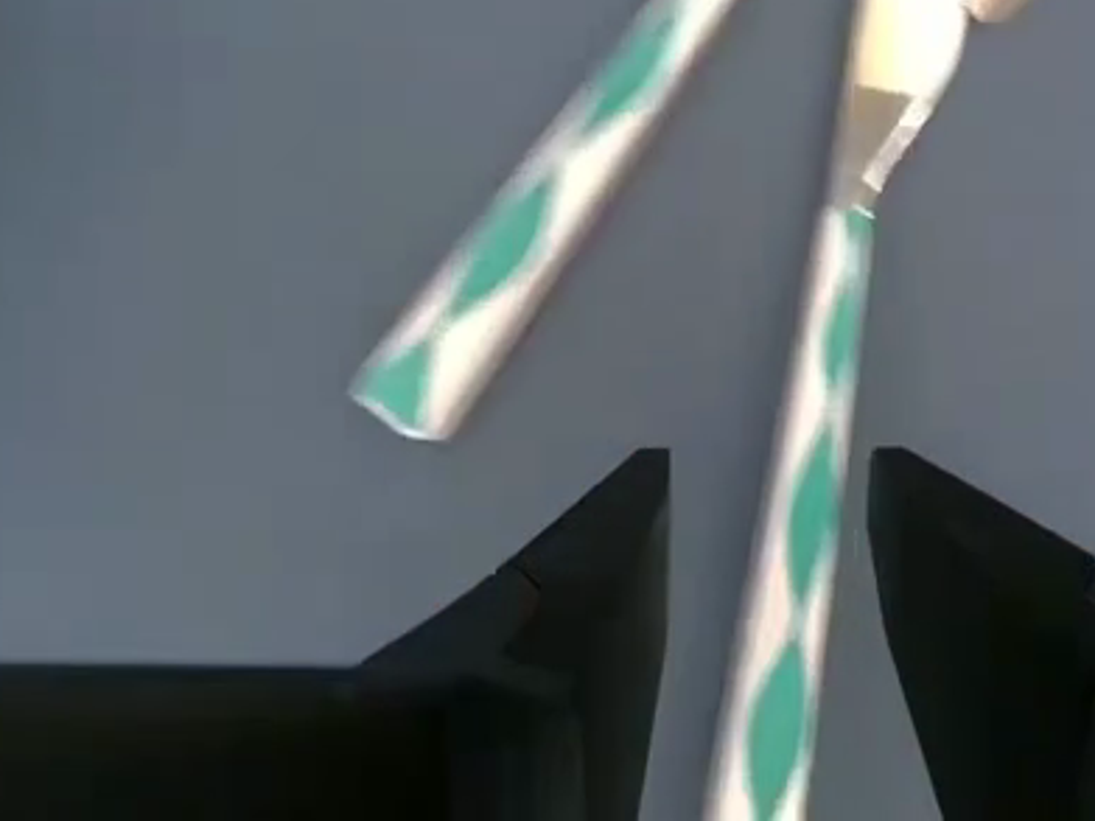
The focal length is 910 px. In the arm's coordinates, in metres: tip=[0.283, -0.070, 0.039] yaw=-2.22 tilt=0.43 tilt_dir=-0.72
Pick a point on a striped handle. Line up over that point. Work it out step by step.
Striped handle: pixel (429, 368)
Where the gripper would land: (734, 460)
Offset right in the picture ≈ -0.050 m
Offset up in the picture ≈ 0.015 m
Picture right, in the arm's axes = (cos(yaw), sin(yaw)) = (cos(-2.22), sin(-2.22)) = (-0.605, -0.797)
Picture up, in the arm's axes = (-sin(yaw), cos(yaw)) = (0.797, -0.605)
Move = offset right · picture right + offset up · picture up = -0.050 · (-0.605, -0.797) + 0.015 · (0.797, -0.605) = (0.042, 0.031) m
Goal = tip + move = (0.283, -0.070) + (0.042, 0.031) = (0.325, -0.039) m
Length of the move = √(0.042² + 0.031²) = 0.052 m
Already lined up (within 0.02 m)? 0.052 ≥ 0.02, so no
